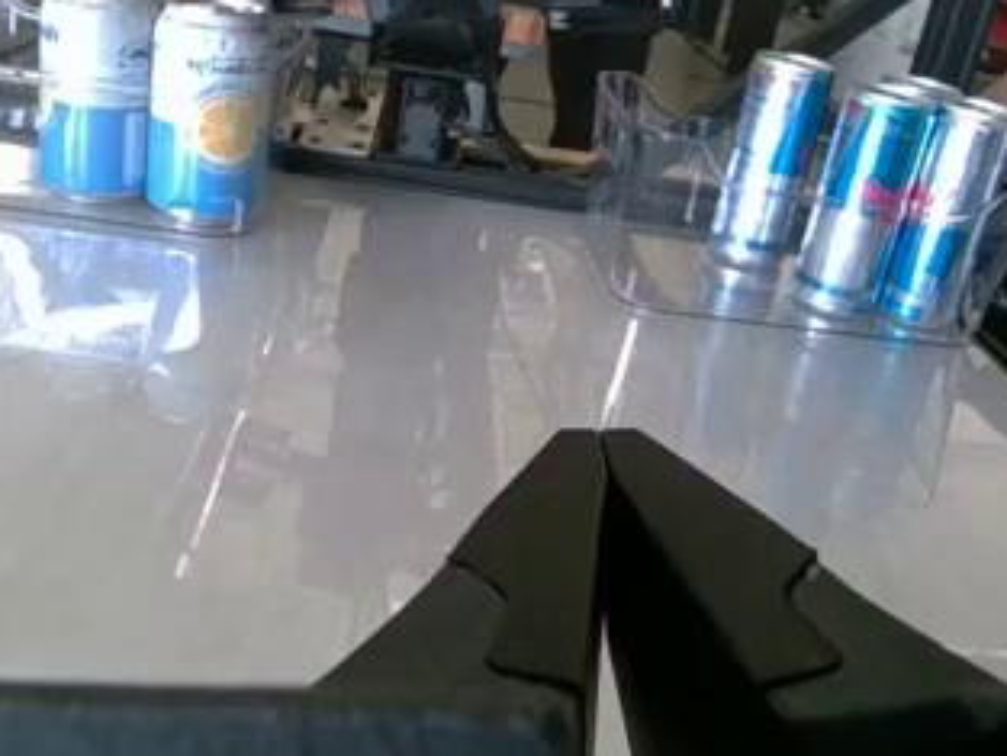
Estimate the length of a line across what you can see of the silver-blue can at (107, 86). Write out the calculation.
Real size ≈ 6.1 cm
Edges: (43, 86), (149, 86)
Size in pixels = 149 − 43 = 106 px
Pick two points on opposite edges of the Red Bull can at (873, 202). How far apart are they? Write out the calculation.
Real size ≈ 5.1 cm
Edges: (823, 187), (903, 212)
Size in pixels = √((903 − 823)² + (212 − 187)²) = 84 px
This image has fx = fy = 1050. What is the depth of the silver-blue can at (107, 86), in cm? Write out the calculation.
Depth = focal length × real size / size in pixels = 1050 × 6.1 / 106 = 60.4 cm
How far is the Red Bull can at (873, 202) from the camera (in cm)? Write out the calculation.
Depth = focal length × real size / size in pixels = 1050 × 5.1 / 84 = 63.8 cm
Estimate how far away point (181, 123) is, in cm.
60.4
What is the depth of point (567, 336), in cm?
53.9
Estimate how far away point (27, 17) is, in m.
0.665
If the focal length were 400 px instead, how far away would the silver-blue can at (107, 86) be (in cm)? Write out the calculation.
Depth = focal length × real size / size in pixels = 400 × 6.1 / 106 = 23.0 cm
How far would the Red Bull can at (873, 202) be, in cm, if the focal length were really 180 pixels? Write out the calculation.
Depth = focal length × real size / size in pixels = 180 × 5.1 / 84 = 10.9 cm
